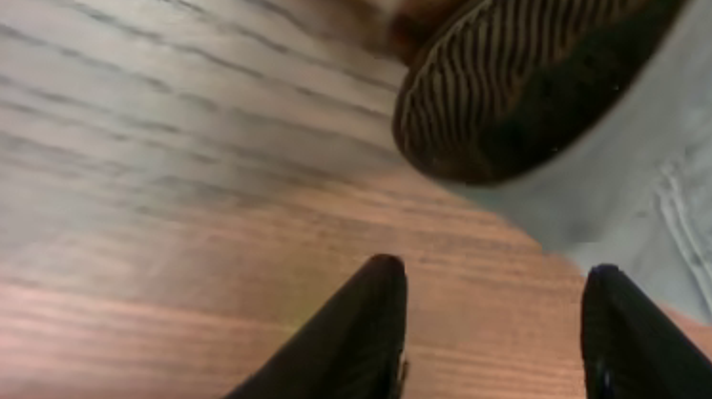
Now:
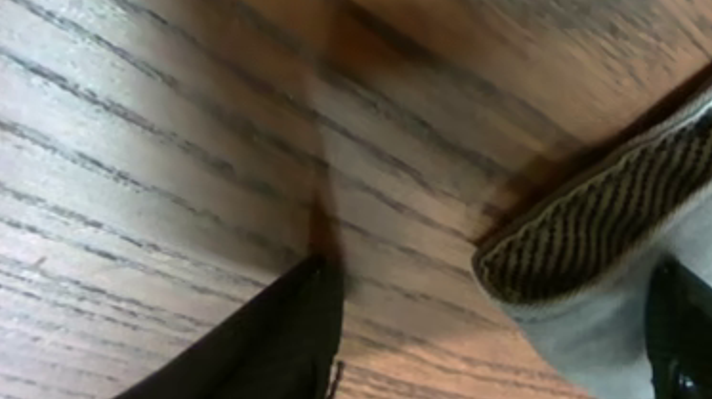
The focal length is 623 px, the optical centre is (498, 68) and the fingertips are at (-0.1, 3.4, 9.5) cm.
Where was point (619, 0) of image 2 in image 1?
out of view
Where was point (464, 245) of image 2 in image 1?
[358, 83]
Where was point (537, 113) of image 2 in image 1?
out of view
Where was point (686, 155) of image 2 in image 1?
out of view
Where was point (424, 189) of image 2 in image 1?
[301, 30]
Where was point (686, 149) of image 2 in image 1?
out of view
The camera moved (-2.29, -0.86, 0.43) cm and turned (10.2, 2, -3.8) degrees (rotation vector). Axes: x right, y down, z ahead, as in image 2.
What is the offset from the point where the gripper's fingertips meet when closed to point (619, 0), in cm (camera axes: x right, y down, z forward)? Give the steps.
In image 1: out of view, so can't triangulate
Depth by eye ≈ 8.1 cm
Right of the camera = (x - centre x) * depth / focal length = (619 - 498) * 8.1 / 623 = 1.6 cm
Down from the camera = (y - centre y) * depth / focal length = (0 - 68) * 8.1 / 623 = -0.9 cm
From the fingertips = (right, down, depth) - fingertips = (1.6, -0.9, 8.1) - (-0.1, 3.4, 9.5) = (1.7, -4.3, -1.4) cm
Is that point where the fingertips would close? no
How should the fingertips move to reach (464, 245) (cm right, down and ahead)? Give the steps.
In image 1: (358, 83)
Lens distortion: small
Corrected for the turn = (358, 83) rotated by (-10.2, -2, 3.8) degrees = (328, 186)
Parallax in x = 328 - 464 = -136 px
Pixels from centre = 328 - 498 = -170 px
Depth = (focal length * move right - pixels from centre * move ahead) / parallax = (623 * (-2.29) - (-170) * 0.43) / (-136) = (-1426.67 - (-73.1)) / (-136) = -1353.57 / (-136) = 10.0 cm
Right of the camera = (x - centre x) * depth / focal length = (464 - 498) * 10.0 / 623 = -0.5 cm
Down from the camera = (y - centre y) * depth / focal length = (245 - 68) * 10.0 / 623 = 2.8 cm
From the fingertips = (right, down, depth) - fingertips = (-0.5, 2.8, 10.0) - (-0.1, 3.4, 9.5) = (-0.4, -0.6, 0.5) cm
Is that point where the fingertips would close? maybe
